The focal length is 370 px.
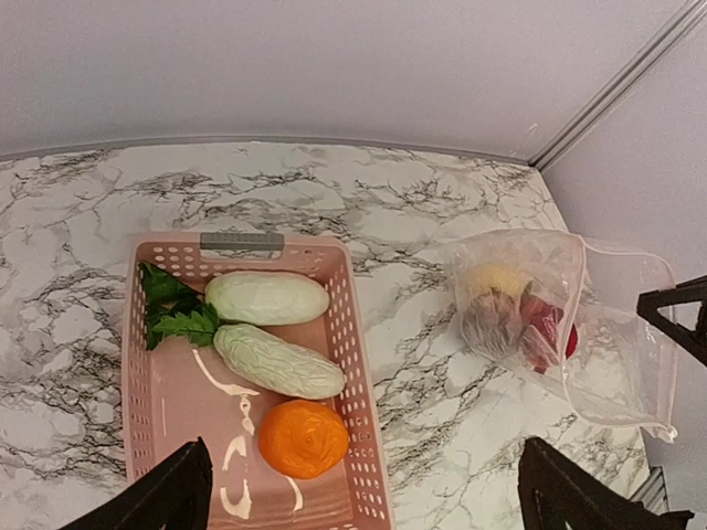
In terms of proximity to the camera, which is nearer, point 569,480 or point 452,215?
point 569,480

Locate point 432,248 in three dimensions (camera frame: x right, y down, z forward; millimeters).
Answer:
(102, -33, 523)

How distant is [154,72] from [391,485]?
55.5 centimetres

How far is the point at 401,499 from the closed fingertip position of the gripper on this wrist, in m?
0.33

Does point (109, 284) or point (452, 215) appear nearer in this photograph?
point (109, 284)

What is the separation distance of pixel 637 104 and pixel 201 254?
78.4 centimetres

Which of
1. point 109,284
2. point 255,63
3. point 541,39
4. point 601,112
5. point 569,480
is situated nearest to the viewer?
point 569,480

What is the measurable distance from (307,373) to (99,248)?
27.5 cm

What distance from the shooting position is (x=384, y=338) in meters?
0.43

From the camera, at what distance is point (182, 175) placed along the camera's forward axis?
43.1 centimetres

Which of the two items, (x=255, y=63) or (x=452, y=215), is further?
(x=452, y=215)

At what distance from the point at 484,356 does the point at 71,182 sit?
57.9cm

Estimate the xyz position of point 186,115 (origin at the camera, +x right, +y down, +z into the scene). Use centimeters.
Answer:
(-23.9, -21.5, 44.1)

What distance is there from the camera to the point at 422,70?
0.48m

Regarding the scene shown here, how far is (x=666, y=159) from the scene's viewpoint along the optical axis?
0.50 metres

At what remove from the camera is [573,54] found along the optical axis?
487mm

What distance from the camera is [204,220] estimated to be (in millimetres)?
417

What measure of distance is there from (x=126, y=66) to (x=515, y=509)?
2.419 feet

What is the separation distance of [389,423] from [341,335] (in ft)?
0.39

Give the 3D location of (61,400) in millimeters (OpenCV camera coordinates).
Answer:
(-297, 127, 272)

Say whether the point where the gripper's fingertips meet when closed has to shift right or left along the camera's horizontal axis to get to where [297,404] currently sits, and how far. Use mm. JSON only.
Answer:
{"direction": "left", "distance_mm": 57}

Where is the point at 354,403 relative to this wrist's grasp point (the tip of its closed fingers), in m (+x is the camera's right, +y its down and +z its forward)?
(-0.007, 0.070, 0.244)

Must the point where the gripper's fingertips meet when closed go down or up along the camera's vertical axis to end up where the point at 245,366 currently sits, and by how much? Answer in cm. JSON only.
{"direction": "down", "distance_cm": 3.2}

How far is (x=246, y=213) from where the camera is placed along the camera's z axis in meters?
0.44

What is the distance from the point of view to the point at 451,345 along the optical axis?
1.523 feet

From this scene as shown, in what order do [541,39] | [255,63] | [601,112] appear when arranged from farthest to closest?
[601,112], [541,39], [255,63]

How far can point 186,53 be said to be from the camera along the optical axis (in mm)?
358
